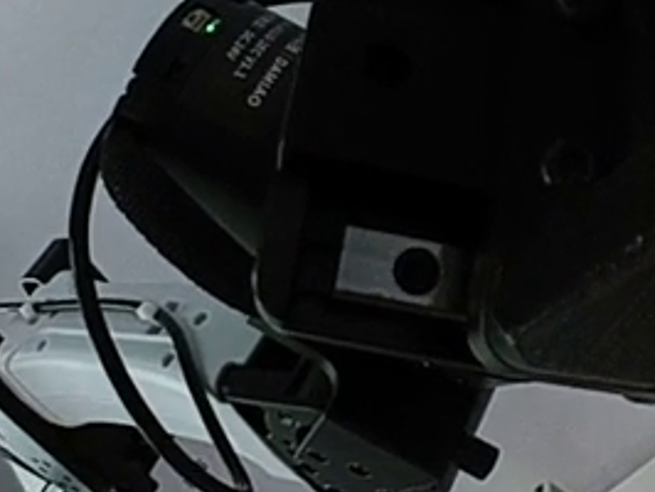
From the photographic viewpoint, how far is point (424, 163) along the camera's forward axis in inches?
4.01

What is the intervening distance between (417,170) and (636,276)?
0.039m

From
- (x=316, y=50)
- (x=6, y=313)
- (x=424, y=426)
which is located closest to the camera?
(x=316, y=50)

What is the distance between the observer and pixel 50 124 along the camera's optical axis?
637mm

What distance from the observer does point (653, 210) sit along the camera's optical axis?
2.56 inches

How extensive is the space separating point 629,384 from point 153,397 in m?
0.254

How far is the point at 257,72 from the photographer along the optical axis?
0.177m

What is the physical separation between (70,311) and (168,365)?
8.1 centimetres

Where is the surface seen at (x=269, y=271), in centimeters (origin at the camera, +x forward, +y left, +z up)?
(10.4, 0.7, -0.3)

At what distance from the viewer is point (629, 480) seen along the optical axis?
0.651m

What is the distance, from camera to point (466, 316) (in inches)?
3.91

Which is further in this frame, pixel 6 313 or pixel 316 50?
pixel 6 313

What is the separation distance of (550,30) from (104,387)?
0.940 feet

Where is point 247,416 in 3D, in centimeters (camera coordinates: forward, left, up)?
(25.3, 2.4, -5.2)

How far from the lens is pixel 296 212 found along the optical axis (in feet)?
0.346

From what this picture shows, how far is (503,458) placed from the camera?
0.719m

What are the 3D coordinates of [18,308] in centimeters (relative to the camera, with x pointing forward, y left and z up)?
(38.3, 14.6, -3.0)

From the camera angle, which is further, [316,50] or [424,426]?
[424,426]

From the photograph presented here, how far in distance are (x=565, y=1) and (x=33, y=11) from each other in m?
0.582

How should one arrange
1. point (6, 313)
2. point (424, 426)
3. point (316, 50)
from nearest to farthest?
point (316, 50)
point (424, 426)
point (6, 313)

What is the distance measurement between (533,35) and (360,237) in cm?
3.3

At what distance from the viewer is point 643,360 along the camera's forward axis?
0.079m
